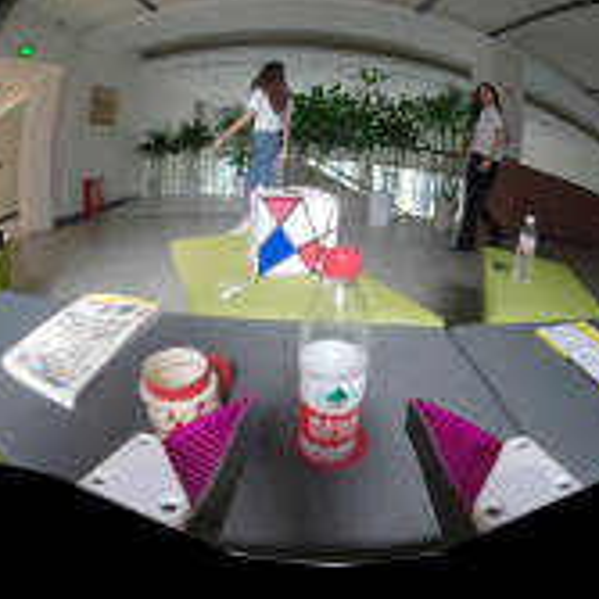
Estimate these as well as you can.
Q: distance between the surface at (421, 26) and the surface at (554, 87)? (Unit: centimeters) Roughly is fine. 287
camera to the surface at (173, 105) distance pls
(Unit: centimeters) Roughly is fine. 594
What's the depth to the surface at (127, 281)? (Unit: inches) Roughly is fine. 70
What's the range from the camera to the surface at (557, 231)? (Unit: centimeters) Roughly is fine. 378
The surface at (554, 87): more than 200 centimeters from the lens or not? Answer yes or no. Yes.
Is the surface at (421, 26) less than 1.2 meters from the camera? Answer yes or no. No.
